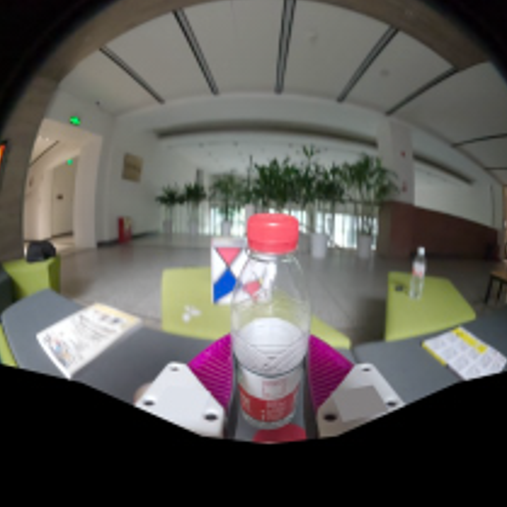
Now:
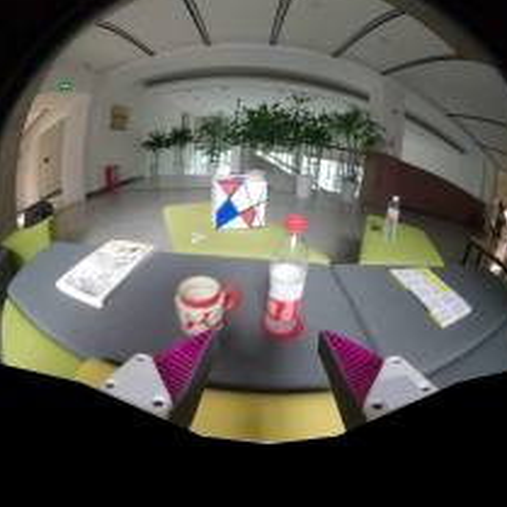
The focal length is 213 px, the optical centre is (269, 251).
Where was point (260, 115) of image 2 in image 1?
[272, 171]
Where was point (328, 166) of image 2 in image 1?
[343, 221]
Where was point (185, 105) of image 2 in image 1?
[198, 161]
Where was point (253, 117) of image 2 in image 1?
[264, 174]
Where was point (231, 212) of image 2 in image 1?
[231, 283]
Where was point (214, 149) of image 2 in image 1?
[228, 207]
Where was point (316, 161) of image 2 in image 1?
[330, 217]
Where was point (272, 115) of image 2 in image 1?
[284, 170]
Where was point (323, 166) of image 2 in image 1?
[338, 221]
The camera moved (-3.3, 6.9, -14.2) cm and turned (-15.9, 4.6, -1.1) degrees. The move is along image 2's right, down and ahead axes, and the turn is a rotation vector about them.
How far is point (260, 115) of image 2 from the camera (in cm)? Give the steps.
Same point in image 1: (272, 171)
Lens distortion: too large to triangulate
Estimated depth ≈ 296.9 cm
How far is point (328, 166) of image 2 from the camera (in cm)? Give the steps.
Same point in image 1: (343, 221)
Lens distortion: too large to triangulate
Estimated depth ≈ 486.7 cm
